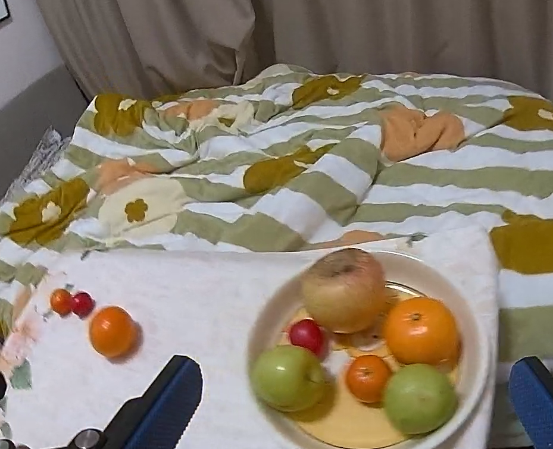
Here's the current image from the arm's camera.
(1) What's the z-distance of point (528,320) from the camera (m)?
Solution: about 0.37 m
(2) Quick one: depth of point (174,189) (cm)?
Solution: about 89 cm
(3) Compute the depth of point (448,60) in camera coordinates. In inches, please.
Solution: about 46 in
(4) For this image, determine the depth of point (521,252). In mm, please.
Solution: about 425 mm
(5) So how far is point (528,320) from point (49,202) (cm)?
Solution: about 130 cm
